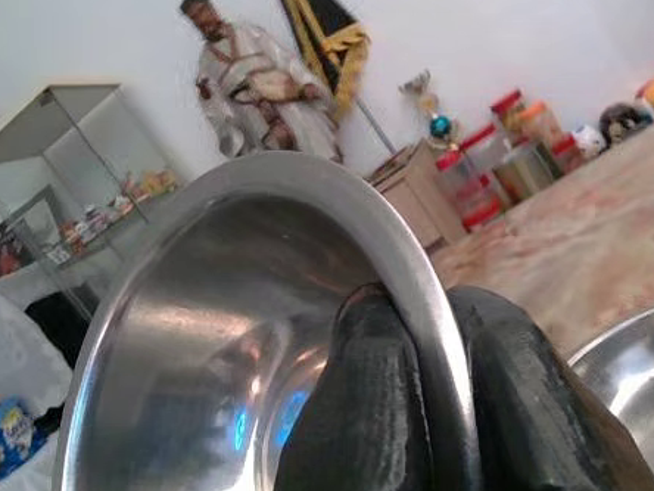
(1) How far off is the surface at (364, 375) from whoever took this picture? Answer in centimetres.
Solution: 6.5 centimetres
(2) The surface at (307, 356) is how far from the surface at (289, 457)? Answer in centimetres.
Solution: 9.2 centimetres
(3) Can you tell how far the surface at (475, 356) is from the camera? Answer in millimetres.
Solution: 70 millimetres
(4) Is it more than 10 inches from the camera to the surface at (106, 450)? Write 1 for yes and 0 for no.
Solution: 0
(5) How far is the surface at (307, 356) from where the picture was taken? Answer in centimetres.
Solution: 15.3 centimetres
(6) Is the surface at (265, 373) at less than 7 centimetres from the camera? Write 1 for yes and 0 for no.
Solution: 0
